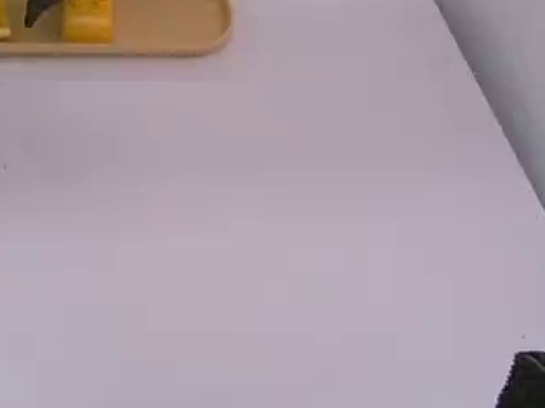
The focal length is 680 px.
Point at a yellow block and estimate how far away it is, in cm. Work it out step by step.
Position in the image: (89, 7)
Opposite edges: (63, 7), (111, 7)
Size in the image = 111 - 63 = 48 px
Actual size ~ 3.2 cm
Distance from the camera = focal length * actual size / size in the image = 680 * 3.2 / 48 = 45.3 cm
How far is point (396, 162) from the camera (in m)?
0.45
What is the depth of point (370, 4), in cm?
53.7
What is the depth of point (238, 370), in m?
0.36
